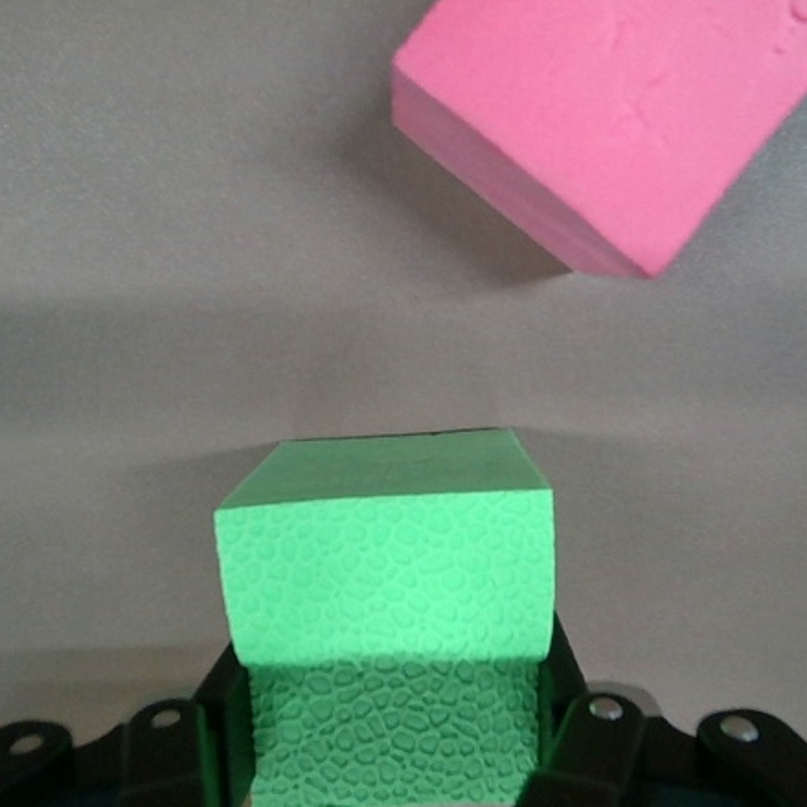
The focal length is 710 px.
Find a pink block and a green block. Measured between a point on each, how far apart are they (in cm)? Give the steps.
Pink block: at (598, 85), depth ~ 11.7 cm
Green block: at (390, 546), depth ~ 12.4 cm
Difference in the image plane ~ 8.5 cm
Depth difference = 12.4 - 11.7 = 0.7 cm
Distance = sqrt(difference in the image plane**2 + depth difference**2) = sqrt(8.5**2 + 0.7**2) = 8.5 cm
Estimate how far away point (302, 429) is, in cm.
18.5
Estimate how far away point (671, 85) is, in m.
0.118
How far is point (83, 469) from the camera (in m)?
0.182
